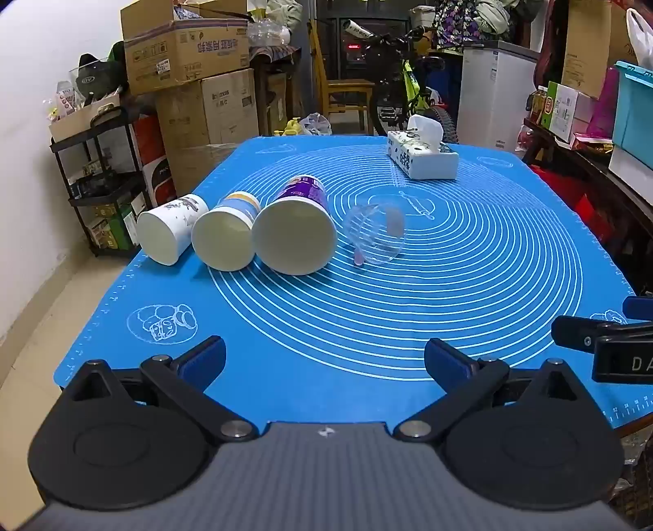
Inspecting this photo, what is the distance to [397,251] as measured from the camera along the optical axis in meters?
0.336

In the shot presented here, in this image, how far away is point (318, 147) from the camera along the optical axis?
24.66 inches

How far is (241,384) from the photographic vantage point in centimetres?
21.5

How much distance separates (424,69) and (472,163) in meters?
0.650

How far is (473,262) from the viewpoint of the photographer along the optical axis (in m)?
0.319

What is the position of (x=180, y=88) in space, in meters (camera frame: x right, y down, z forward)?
(-0.517, -0.635, 0.852)

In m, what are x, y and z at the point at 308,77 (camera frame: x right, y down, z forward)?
(-0.135, -1.405, 1.942)

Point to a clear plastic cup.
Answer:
(377,235)

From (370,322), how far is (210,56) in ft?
3.544

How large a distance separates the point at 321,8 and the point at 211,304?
2916mm

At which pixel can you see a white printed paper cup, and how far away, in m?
(169, 228), 0.298 m

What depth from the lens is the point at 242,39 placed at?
963 mm

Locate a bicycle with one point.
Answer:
(403, 94)

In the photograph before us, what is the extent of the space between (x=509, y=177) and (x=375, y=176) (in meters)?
0.287

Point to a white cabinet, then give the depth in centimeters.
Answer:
[495,90], 116.3 centimeters

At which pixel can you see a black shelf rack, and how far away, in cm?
(102, 184), 88.0 cm

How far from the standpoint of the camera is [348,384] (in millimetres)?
215

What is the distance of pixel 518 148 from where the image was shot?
121.0 centimetres

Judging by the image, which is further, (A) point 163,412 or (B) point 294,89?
(B) point 294,89

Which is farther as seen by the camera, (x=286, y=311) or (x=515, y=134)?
(x=515, y=134)

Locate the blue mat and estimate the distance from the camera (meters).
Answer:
(367, 326), 0.257 meters

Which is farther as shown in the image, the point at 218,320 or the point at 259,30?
the point at 259,30

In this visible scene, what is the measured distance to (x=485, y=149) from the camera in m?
0.649
